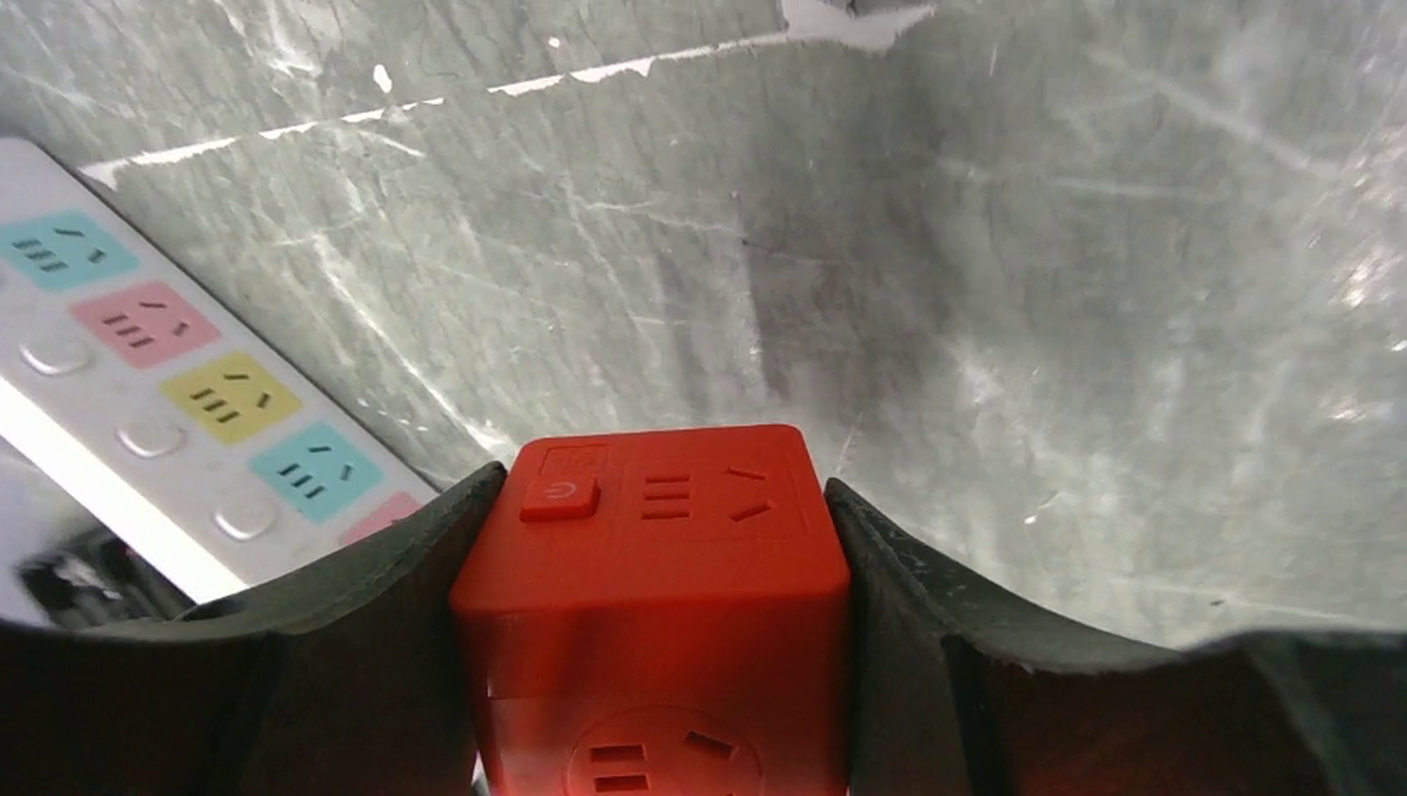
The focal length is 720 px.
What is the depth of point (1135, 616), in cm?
18.9
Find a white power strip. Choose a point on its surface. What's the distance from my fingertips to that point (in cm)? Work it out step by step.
Where the fingertips would meet: at (672, 486), depth ≈ 14.9 cm
White power strip: at (158, 410), depth ≈ 24.5 cm
Forward = object depth − fingertip depth = 24.5 − 14.9 = 9.6 cm
Right of the fingertips ≈ -18.2 cm
Down from the fingertips ≈ -1.5 cm
Distance = √(forward² + right² + down²) = √(9.6² + (-18.2)² + (-1.5)²) = 20.6 cm
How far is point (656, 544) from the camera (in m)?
0.11
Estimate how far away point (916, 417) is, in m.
0.19
